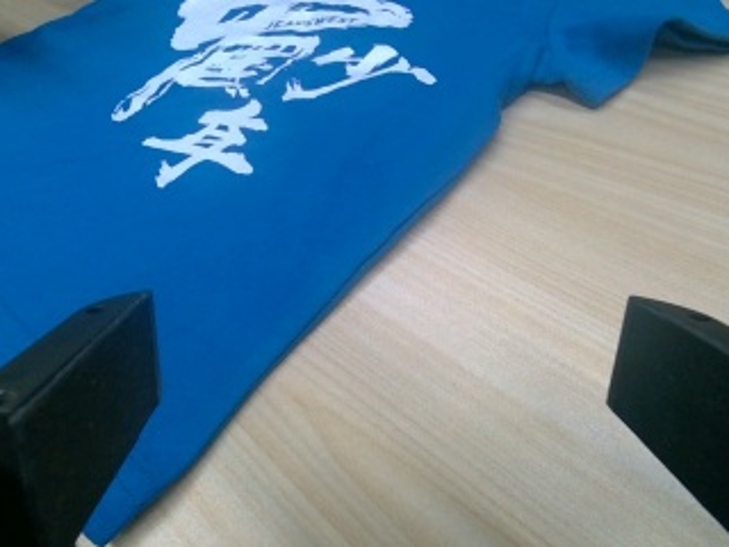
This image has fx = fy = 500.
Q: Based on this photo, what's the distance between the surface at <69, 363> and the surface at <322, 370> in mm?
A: around 91 mm
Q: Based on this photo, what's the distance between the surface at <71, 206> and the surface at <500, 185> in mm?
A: around 178 mm
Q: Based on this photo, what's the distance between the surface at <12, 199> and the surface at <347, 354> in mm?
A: around 171 mm
